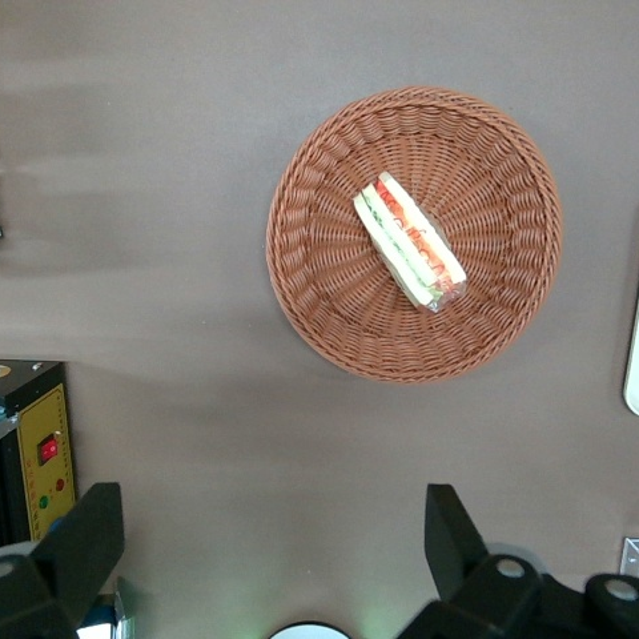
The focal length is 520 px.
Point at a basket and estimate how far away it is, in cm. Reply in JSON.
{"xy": [326, 312], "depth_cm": 57.1}
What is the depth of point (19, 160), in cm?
56.2
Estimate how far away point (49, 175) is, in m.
0.565
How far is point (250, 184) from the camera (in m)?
0.561
